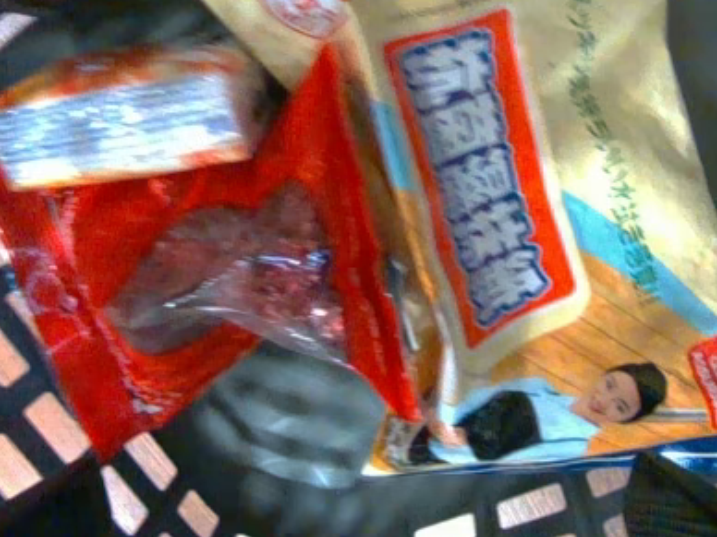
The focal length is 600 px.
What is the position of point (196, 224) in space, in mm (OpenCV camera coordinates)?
(-50, -14, 187)

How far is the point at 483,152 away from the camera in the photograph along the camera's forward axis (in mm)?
163

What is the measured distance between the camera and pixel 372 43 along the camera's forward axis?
149 millimetres

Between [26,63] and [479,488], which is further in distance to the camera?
[479,488]

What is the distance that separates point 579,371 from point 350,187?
8.7cm

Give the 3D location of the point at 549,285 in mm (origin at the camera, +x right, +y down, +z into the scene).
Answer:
(56, 5, 174)

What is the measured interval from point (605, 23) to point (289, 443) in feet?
0.65

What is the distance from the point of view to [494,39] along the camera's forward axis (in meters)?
0.16

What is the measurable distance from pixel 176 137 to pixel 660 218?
0.14 m

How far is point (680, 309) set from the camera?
0.17 m

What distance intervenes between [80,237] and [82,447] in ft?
0.26

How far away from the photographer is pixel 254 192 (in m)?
0.18

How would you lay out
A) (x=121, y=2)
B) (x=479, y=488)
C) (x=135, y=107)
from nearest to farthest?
(x=135, y=107), (x=121, y=2), (x=479, y=488)

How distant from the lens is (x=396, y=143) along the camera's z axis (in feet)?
0.51

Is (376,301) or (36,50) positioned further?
(36,50)

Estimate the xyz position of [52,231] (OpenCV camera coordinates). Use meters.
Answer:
(-0.104, -0.013, 0.207)

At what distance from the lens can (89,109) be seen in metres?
0.16

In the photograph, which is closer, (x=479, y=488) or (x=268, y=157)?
(x=268, y=157)

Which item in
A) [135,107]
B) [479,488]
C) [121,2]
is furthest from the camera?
[479,488]

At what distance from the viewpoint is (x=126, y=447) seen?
0.759ft

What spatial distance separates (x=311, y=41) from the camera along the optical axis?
6.19 inches

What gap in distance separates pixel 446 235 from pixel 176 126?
3.07 inches

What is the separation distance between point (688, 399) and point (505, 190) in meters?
0.08
